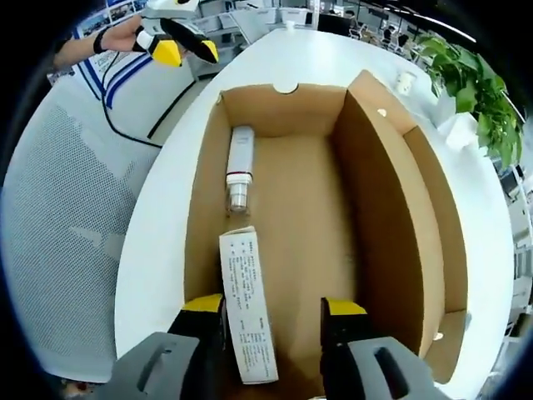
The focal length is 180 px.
(1) Would the box at (351, 217) get closer to the centre if the camera's view shifted right?
Solution: yes
(2) To make the centring error on the box at (351, 217) worse, should the camera be rotated right or left?
Solution: left
(3) Scanning the photo bottom row first and moving up, which gets encountered earlier, the slim white printed pack or the white tube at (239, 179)?
Solution: the slim white printed pack
(4) If a radar at the camera scanned the scene, which of the white tube or the slim white printed pack would give the shorter echo delay?
Solution: the slim white printed pack
